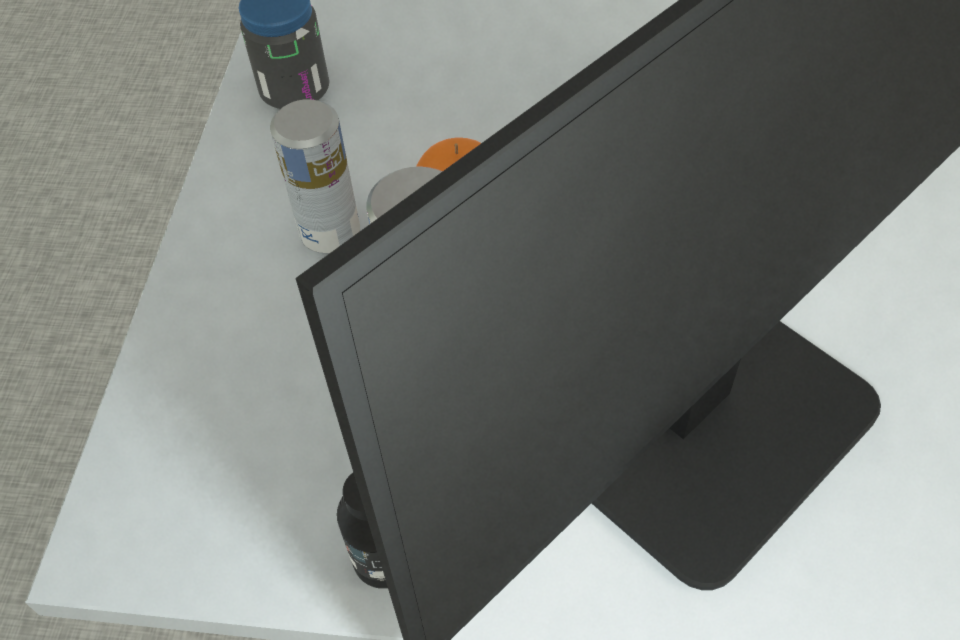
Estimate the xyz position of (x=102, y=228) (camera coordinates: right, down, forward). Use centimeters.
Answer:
(-76.4, -18.5, 206.8)

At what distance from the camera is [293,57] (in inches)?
36.49

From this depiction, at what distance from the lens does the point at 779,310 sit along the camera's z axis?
689mm

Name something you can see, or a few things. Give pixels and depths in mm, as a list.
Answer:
- jar (284, 50): 918 mm

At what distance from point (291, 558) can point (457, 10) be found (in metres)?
0.605

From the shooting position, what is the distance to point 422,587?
49.9 centimetres

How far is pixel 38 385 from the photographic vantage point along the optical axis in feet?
6.088

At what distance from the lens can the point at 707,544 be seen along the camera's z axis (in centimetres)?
70.5

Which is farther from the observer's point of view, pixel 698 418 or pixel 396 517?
pixel 698 418

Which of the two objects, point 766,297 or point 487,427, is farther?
point 766,297

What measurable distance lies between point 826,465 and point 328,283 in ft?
1.792

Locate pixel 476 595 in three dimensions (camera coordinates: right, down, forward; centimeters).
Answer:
(-0.2, 15.4, 57.2)

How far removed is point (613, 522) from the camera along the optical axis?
2.378ft

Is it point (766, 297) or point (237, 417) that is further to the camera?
point (237, 417)

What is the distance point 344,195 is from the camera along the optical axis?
832mm

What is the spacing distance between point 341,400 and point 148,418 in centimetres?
50.3

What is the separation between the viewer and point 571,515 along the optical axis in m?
0.616

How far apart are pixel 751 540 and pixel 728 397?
0.115 metres
